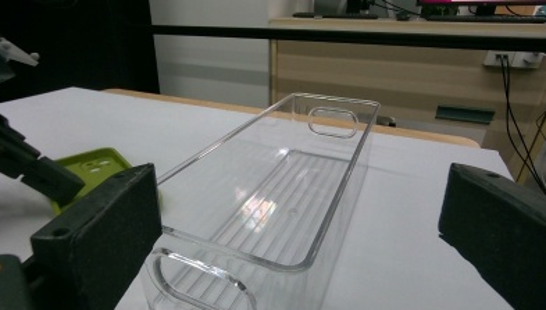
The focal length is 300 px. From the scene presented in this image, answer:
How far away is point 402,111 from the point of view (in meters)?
1.411

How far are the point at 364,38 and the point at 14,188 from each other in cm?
104.8

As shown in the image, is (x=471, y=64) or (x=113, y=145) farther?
(x=471, y=64)

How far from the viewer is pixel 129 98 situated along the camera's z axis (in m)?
0.604

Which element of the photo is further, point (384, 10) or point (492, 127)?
point (384, 10)

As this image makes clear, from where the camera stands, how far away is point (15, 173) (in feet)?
0.782

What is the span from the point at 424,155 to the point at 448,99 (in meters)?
1.120

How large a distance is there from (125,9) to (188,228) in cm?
161.4

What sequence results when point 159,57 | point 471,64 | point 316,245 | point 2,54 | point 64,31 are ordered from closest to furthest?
point 316,245
point 2,54
point 471,64
point 64,31
point 159,57

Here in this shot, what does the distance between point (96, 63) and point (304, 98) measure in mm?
1522

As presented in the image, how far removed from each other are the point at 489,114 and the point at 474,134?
10.0cm

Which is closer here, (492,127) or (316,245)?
(316,245)

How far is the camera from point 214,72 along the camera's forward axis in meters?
1.696

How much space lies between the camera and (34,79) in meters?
1.317

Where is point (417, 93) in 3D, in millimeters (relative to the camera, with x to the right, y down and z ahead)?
(648, -274, 1350)

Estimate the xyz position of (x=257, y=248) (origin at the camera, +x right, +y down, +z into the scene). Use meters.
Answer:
(-0.011, 0.068, 0.221)

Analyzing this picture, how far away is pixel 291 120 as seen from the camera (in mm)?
355

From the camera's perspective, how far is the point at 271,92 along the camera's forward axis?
1.639 m

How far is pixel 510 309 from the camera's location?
6.93 inches

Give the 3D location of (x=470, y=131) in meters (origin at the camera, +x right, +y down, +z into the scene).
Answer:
(0.867, -0.104, 1.318)

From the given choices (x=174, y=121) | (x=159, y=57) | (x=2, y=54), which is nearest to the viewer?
(x=2, y=54)

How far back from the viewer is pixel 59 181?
25.5cm

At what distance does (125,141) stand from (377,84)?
125.3 cm
